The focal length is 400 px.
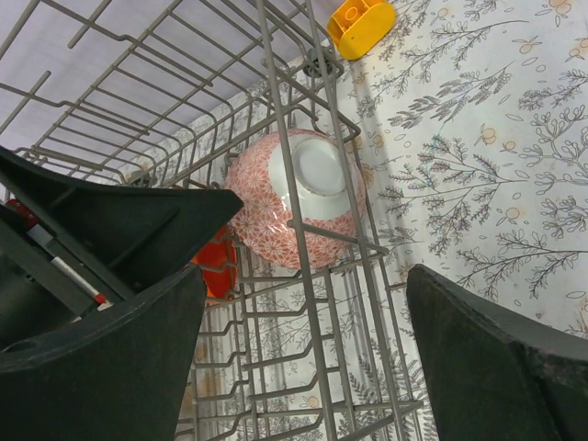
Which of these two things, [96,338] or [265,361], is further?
[265,361]

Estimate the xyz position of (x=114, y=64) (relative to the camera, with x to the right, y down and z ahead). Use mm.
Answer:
(-195, -170, 438)

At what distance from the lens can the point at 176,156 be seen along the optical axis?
58.2cm

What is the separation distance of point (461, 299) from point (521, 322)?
0.054 ft

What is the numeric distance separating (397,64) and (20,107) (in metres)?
0.425

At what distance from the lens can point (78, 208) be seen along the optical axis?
0.630 ft

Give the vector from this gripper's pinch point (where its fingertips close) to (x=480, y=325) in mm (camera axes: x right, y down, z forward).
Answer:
(37, 3, -64)

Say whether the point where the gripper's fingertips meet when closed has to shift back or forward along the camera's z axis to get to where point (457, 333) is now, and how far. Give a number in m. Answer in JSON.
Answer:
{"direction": "back", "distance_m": 0.052}

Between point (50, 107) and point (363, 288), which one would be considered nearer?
point (363, 288)

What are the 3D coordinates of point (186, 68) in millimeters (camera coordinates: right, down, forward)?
(-121, -171, 452)

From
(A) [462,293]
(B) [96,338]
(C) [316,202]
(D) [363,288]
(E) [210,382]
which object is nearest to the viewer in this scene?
(B) [96,338]

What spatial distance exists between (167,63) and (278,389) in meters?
0.371

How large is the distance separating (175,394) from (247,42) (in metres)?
0.403

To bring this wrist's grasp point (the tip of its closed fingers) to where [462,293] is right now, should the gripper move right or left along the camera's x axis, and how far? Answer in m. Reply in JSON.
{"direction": "right", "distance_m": 0.043}

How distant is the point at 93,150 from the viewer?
587mm

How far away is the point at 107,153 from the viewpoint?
60.5 centimetres

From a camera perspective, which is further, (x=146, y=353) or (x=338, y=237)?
(x=338, y=237)

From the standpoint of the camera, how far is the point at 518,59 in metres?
0.314

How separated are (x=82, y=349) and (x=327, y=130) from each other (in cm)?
37.4

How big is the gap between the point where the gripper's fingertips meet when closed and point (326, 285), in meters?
0.239

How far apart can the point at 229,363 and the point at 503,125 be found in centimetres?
35.6

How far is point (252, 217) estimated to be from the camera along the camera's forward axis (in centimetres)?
28.3

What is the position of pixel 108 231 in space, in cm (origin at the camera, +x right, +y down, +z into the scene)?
(-9.0, 0.5, 19.6)

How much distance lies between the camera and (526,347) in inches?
2.75

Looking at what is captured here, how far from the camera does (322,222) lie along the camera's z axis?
0.278m

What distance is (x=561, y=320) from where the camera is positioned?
0.860 ft

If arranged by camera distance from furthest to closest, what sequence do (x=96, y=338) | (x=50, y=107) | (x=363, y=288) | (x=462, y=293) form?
(x=50, y=107), (x=363, y=288), (x=462, y=293), (x=96, y=338)
